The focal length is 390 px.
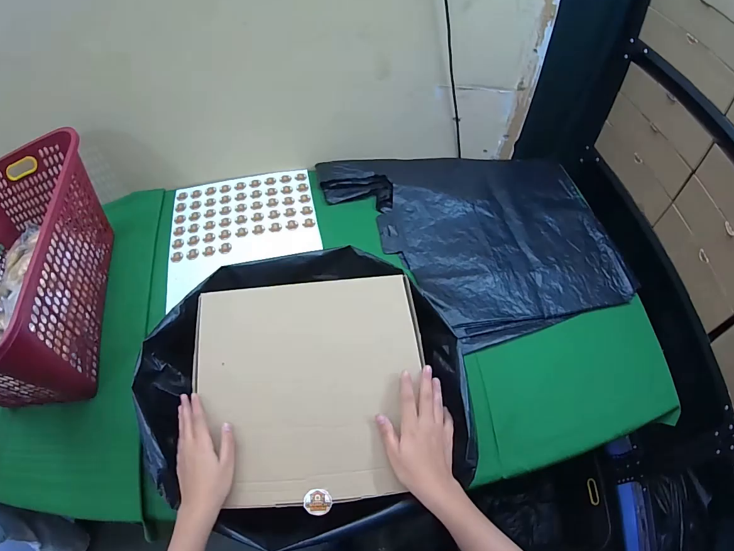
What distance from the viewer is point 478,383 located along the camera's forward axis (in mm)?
703

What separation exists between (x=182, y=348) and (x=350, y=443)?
0.284 m

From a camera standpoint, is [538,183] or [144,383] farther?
[538,183]

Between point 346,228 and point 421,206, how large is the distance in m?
0.195

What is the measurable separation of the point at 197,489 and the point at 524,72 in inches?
42.34

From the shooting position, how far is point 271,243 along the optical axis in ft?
2.785

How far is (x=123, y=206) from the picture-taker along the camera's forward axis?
90.5 centimetres

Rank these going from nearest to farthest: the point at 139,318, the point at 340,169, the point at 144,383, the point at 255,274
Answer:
the point at 144,383 → the point at 255,274 → the point at 139,318 → the point at 340,169

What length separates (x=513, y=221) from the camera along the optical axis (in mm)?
940

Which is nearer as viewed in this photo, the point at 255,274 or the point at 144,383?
the point at 144,383

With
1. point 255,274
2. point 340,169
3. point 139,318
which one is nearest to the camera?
point 255,274

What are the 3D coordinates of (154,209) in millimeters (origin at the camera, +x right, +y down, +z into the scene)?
(-553, -183, 896)

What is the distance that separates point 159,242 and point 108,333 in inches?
10.05

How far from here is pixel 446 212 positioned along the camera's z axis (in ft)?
3.031

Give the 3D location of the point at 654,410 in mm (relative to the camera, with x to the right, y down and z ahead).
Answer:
(660, 286, 647)

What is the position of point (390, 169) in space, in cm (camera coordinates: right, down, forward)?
(6.5, -27.8, 98.9)

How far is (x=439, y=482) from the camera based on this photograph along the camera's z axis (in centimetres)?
38.2

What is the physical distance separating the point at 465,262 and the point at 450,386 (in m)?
0.401

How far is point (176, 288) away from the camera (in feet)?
2.511

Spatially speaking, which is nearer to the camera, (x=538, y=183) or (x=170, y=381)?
(x=170, y=381)

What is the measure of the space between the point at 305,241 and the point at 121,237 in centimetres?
49.0

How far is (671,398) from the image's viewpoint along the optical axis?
66.6 cm

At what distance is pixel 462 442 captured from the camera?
0.443m
